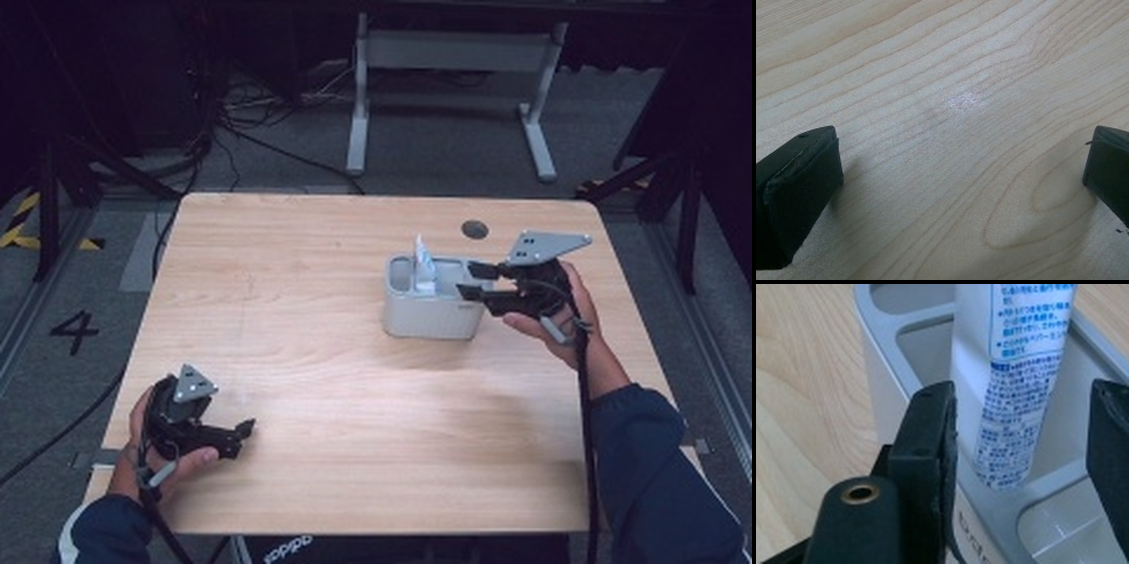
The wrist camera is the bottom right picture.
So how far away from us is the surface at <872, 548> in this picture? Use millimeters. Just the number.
59
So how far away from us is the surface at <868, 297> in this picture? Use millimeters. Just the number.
164
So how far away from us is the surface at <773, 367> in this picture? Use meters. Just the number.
0.291
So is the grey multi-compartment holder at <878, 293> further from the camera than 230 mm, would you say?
no
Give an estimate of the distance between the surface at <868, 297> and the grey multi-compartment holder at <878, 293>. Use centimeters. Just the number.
1.0
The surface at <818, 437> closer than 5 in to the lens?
no
